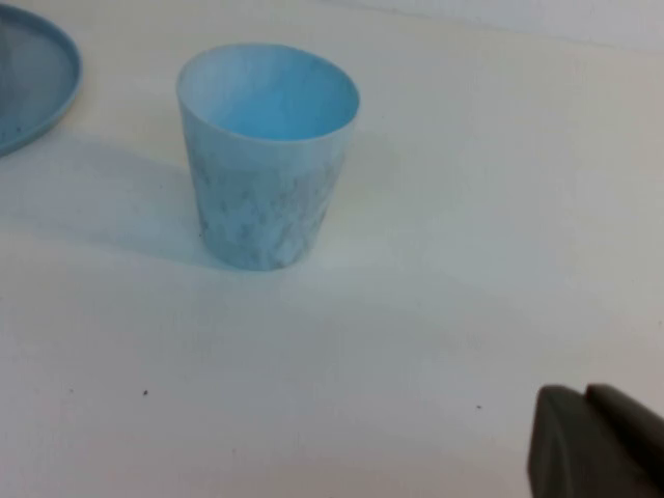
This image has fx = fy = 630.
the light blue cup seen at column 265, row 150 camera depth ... 23.5 centimeters
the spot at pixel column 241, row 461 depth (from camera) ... 23.8 centimeters
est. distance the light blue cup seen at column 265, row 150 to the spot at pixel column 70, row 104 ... 17.0 centimeters
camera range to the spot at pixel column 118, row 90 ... 37.3 centimeters
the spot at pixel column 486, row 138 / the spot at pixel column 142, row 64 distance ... 21.9 centimeters
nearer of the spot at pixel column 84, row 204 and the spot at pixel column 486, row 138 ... the spot at pixel column 84, row 204
